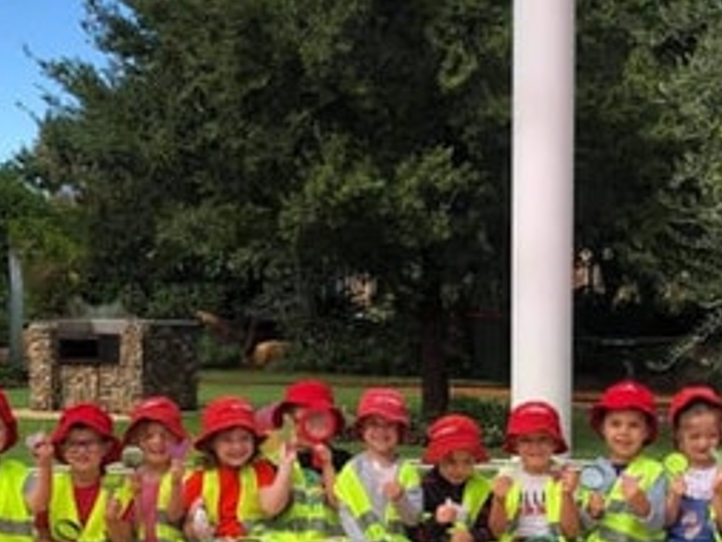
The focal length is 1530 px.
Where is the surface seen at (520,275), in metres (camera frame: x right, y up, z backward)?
(0.66, -0.02, -6.28)

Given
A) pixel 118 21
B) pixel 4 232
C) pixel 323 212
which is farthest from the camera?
pixel 4 232

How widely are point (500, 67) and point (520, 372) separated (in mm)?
9046

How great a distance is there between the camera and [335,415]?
5465 millimetres

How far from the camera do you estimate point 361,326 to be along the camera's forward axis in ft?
92.4

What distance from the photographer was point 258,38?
14853 millimetres

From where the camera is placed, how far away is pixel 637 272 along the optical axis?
63.4ft

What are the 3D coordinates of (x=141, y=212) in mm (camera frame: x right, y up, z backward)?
(-2500, 664, -17642)

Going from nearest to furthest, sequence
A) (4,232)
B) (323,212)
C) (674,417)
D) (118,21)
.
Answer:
(674,417), (323,212), (118,21), (4,232)

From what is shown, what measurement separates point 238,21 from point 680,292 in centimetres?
528

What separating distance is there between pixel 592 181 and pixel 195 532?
37.6 ft

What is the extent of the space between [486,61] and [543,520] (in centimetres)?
1012

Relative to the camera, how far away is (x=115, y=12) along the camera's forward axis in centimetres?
1770

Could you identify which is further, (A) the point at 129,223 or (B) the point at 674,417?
(A) the point at 129,223

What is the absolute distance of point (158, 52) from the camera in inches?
662

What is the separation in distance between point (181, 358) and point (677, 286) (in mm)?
6625

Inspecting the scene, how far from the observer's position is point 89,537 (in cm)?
519

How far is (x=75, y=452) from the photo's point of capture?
5.22m

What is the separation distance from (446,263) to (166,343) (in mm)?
4997

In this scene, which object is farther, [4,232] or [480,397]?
[4,232]

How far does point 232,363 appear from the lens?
98.9 feet

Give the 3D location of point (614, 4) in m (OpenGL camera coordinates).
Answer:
(2.55, 2.68, -15.38)

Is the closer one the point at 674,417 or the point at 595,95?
the point at 674,417
